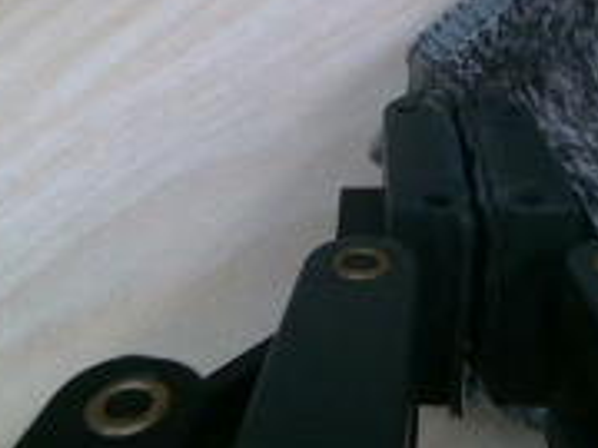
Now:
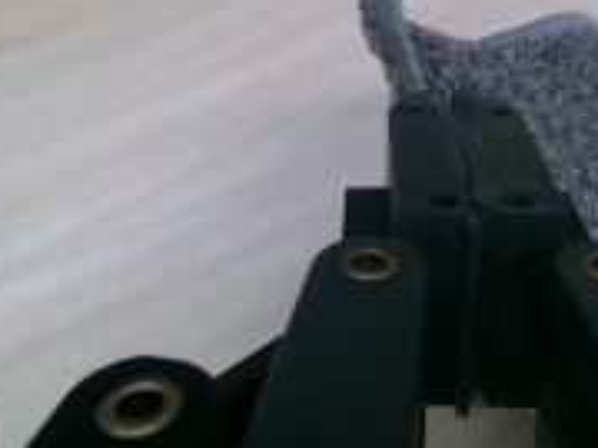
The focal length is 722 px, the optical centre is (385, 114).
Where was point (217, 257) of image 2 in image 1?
out of view
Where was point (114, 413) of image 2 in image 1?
on the gripper
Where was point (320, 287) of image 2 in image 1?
on the gripper
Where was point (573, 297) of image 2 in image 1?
on the gripper
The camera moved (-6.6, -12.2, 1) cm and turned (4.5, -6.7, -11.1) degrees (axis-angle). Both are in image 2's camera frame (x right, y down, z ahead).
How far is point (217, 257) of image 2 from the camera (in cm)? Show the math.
Match in image 1: out of view, so can't triangulate
Estimated depth ≈ 17.0 cm
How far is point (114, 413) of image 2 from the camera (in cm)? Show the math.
Match in image 1: it moves with the camera, so can't triangulate
Estimated depth ≈ 6.0 cm
